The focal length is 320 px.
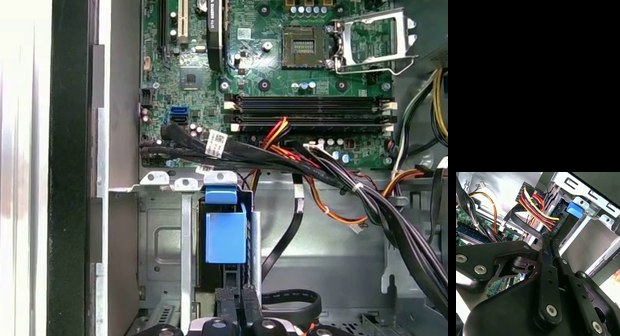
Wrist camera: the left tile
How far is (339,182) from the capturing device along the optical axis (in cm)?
25.3

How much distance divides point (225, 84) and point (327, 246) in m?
0.189

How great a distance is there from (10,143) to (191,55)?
206mm

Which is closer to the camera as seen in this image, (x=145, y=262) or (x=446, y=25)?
(x=446, y=25)

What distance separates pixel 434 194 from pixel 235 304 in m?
0.178

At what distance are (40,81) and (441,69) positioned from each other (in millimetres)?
396

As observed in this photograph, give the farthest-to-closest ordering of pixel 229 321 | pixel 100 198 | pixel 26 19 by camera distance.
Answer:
pixel 26 19 → pixel 100 198 → pixel 229 321

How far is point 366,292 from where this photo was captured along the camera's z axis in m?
0.320

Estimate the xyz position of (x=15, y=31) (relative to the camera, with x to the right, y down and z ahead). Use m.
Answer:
(-0.218, -0.143, 0.329)

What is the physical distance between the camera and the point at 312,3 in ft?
1.030

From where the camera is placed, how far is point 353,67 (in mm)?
310

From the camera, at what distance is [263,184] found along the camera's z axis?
0.320 m

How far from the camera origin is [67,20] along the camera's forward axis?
153 mm

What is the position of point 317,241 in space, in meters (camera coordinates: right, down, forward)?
(0.094, 0.074, 0.322)

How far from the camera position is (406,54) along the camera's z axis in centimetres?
29.3

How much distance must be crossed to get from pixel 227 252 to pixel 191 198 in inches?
1.34

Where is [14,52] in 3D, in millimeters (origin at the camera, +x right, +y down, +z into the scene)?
(-219, -120, 328)

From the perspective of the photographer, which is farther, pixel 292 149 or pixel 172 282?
pixel 172 282

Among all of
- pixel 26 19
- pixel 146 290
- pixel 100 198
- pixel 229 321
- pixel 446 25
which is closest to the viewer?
pixel 229 321

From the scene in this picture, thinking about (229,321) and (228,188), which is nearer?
(229,321)

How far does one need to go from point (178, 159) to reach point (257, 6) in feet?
0.556

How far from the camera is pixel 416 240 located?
222mm

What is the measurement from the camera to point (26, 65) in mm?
327
